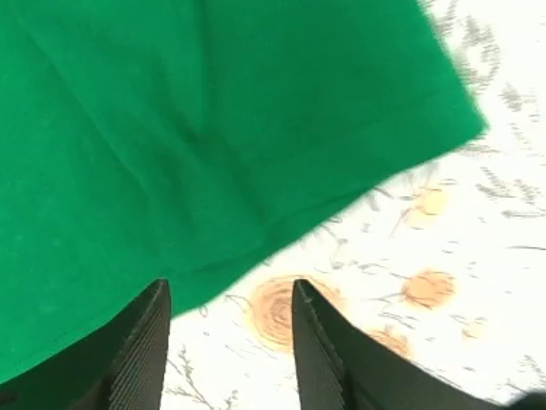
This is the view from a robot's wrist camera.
Question: Teleop check — nudging the hand 0.049 metres forward, would it still be short of the green cloth at 66,79? Format: JSON
Answer: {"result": true}

Question: Do I correct left or right to get aligned with the green cloth at 66,79? Format: JSON
Answer: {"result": "left"}

